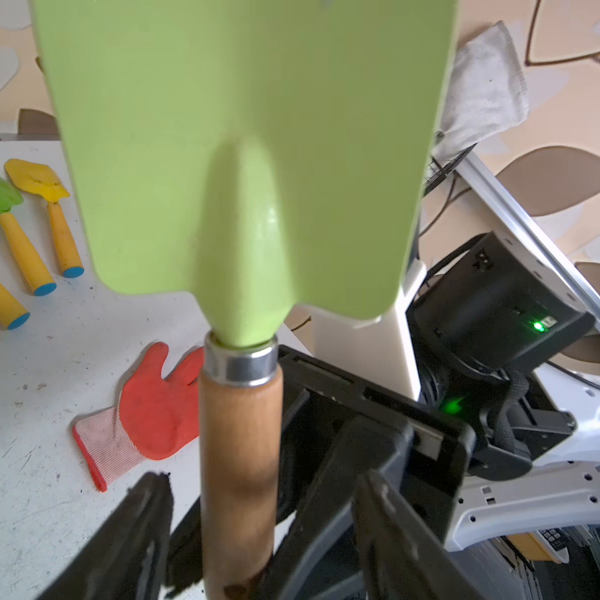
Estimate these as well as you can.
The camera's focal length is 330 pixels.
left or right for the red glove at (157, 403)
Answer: left
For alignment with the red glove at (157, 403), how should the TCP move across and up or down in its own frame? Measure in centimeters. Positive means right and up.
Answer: -12.9, -20.0
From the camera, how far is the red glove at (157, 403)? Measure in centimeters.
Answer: 40.4
